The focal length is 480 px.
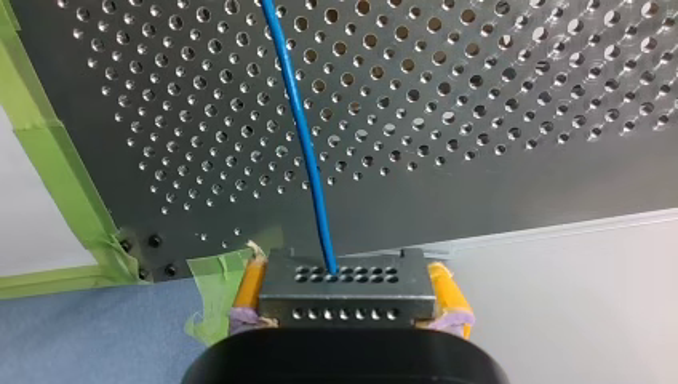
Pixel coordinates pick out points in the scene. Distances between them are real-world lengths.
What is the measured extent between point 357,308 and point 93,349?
20.20 inches

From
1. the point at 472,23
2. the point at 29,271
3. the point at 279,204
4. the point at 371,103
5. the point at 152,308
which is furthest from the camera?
the point at 152,308

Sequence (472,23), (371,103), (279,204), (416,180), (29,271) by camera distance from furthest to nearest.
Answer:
(29,271) > (279,204) > (416,180) > (371,103) > (472,23)

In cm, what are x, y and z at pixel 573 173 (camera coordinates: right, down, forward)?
(15.4, -2.1, 32.0)

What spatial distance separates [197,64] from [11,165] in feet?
0.598

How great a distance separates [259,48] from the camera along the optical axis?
0.309 m

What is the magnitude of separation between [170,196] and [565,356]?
1.249 ft

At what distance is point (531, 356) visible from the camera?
1.497ft

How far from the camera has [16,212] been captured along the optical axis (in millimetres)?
398

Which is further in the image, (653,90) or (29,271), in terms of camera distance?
(29,271)

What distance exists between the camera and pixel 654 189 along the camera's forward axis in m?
0.319

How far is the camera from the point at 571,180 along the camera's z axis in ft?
1.058

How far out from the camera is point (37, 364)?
0.530m

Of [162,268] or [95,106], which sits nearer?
[95,106]

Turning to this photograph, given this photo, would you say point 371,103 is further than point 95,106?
No

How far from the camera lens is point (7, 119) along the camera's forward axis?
35.4 centimetres

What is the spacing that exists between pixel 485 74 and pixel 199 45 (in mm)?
182

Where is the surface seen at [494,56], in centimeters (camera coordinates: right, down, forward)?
(9.3, -8.9, 29.0)

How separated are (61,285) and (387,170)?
317mm

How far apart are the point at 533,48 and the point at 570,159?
7.8 cm

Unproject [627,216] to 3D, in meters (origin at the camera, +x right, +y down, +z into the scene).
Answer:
(0.198, 0.008, 0.334)

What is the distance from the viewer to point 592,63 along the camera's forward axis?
0.285m

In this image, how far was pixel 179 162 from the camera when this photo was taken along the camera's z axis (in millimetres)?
355
